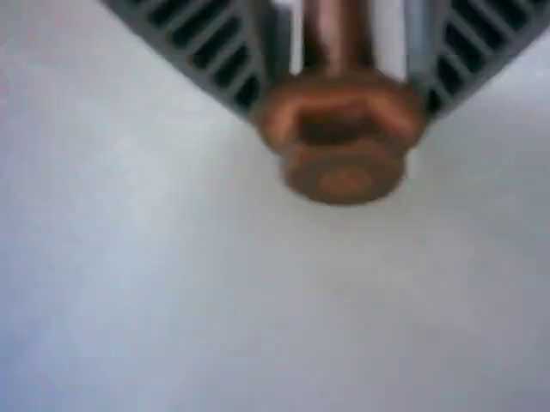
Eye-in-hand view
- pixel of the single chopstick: can't see any single chopstick
- distance camera to pixel (x=517, y=29) (centimeters): 6.3
- the held bolt camera range (centimeters): 6.9
